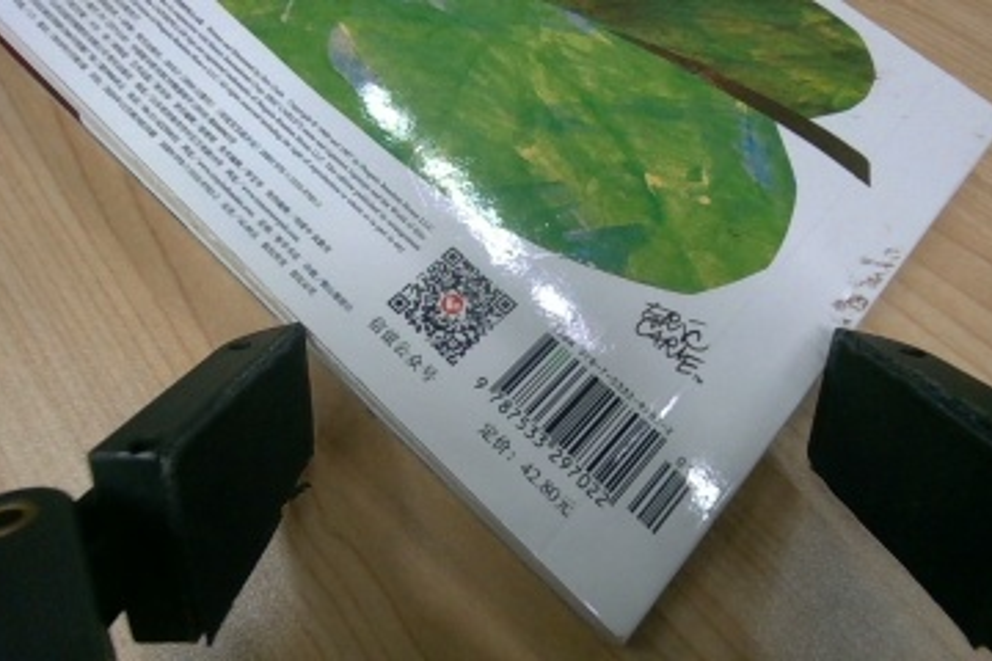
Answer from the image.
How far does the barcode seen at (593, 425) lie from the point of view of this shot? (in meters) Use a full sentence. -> Looking through the camera, the barcode seen at (593, 425) is about 0.086 meters away.
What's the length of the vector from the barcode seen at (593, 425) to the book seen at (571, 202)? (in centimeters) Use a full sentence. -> The 3D distance between the barcode seen at (593, 425) and the book seen at (571, 202) comes to 3.7 centimeters.
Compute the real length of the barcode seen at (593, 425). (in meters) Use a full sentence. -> In real life, the barcode seen at (593, 425) is about 0.023 meters long.
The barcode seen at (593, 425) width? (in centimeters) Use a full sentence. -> The true width of the barcode seen at (593, 425) is 1.1 centimeters.
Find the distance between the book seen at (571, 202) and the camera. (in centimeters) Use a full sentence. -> From the lens, the book seen at (571, 202) is about 9.8 centimeters away.
